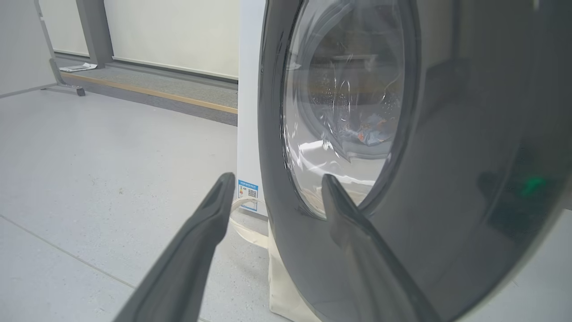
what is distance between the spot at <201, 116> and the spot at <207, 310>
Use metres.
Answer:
1.233 metres.
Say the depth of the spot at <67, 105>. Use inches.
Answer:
57.1 inches.
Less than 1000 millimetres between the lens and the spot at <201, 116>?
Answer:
Nope.
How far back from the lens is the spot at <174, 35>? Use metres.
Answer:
1.476 metres.
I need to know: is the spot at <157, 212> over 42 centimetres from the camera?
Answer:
Yep.
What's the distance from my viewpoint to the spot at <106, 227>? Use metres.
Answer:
0.683 metres.
